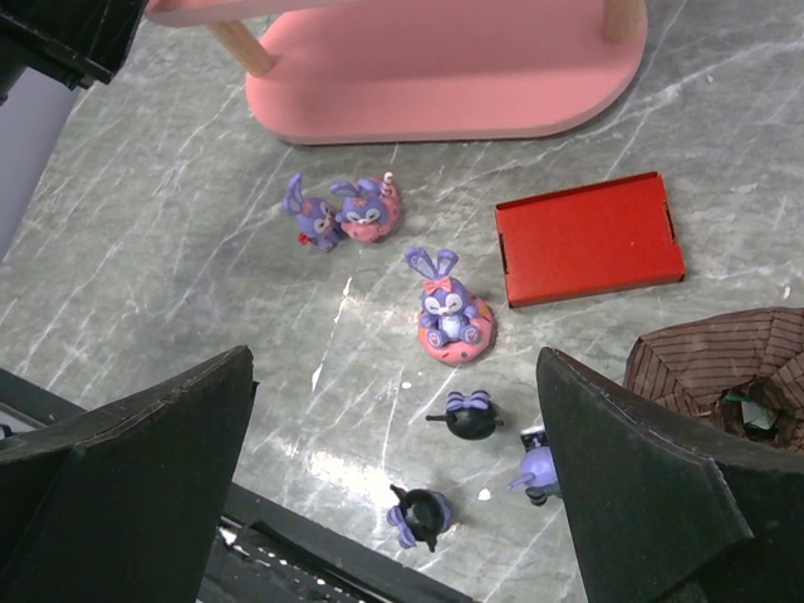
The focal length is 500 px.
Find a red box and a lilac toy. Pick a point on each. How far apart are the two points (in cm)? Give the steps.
Red box: at (593, 239), depth: about 37.5 cm
Lilac toy: at (314, 214), depth: about 43.4 cm
Offset across the image: about 22.6 cm
Depth offset = 43.4 - 37.5 = 5.9 cm
Distance = sqrt(offset across the image^2 + depth offset^2) = sqrt(22.6^2 + 5.9^2) = 23.4 cm
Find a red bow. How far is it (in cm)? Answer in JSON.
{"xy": [445, 283], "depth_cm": 37.3}
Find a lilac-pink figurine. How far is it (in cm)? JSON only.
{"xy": [456, 320], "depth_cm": 39.1}
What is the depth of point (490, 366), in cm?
40.2
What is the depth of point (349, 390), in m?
0.437
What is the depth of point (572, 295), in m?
0.382
